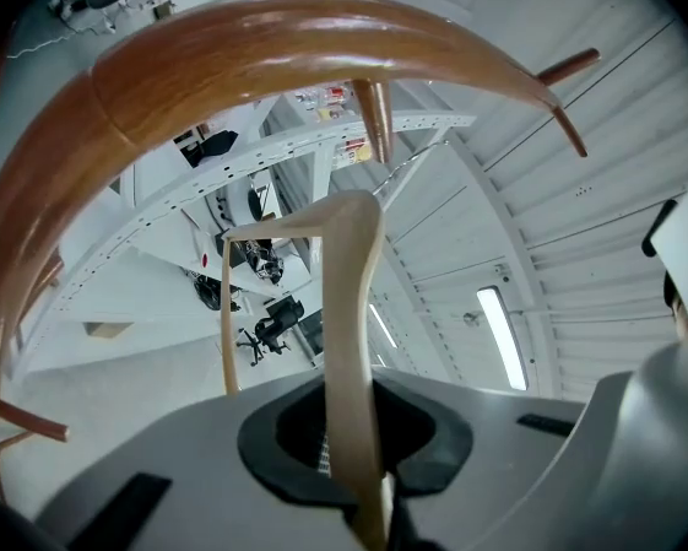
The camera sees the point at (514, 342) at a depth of 114 centimeters.
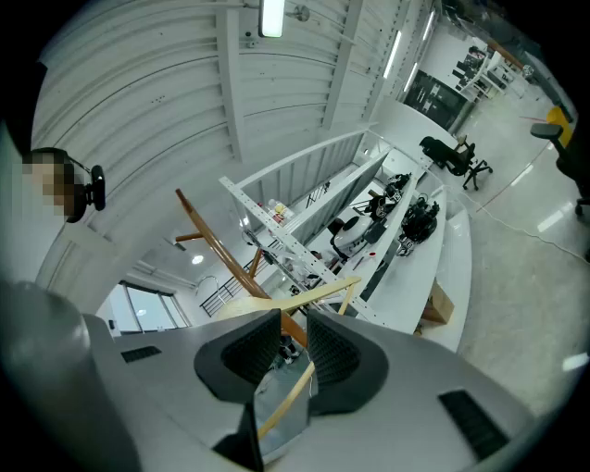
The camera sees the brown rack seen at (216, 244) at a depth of 38 centimeters.
